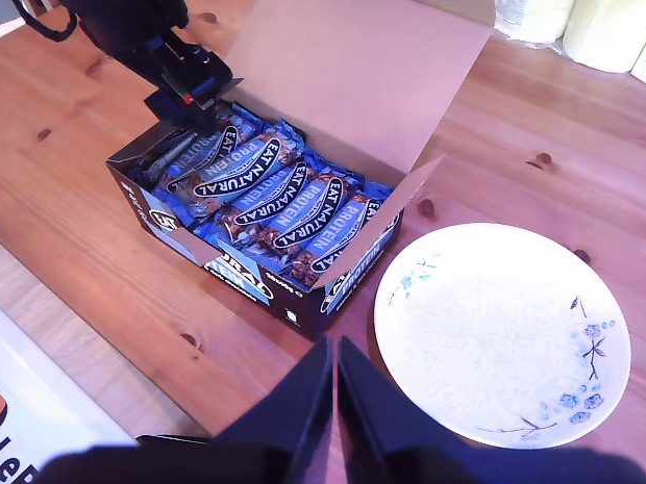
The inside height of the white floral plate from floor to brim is 0.03 m.
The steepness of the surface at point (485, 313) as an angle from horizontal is 2 degrees.
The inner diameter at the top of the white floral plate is 0.18 m.
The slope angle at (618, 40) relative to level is 87 degrees.
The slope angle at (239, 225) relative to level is 8 degrees.
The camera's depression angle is 54 degrees.
